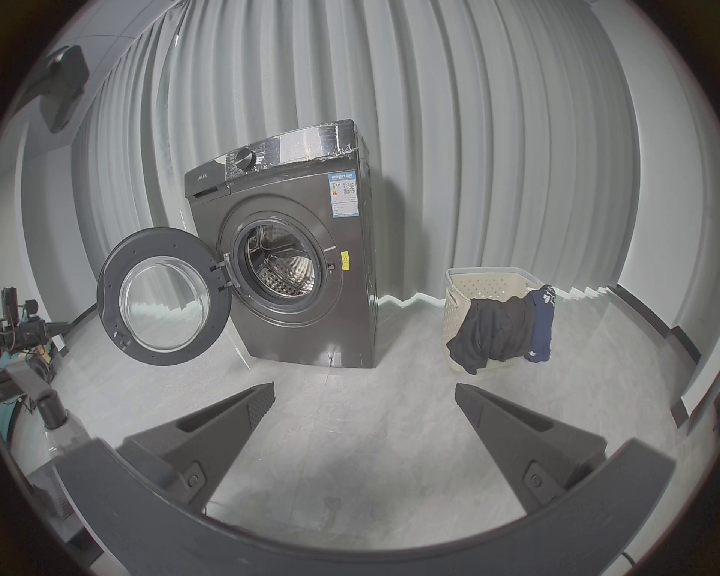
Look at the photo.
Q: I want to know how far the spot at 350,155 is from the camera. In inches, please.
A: about 15.8 inches
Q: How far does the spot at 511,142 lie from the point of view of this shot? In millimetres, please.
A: about 701 millimetres
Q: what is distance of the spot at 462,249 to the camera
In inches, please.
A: about 40.8 inches
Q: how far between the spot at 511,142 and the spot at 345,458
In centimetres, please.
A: about 152.4 centimetres
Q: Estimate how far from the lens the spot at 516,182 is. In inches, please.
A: about 30.7 inches
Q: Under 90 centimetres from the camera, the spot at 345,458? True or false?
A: true
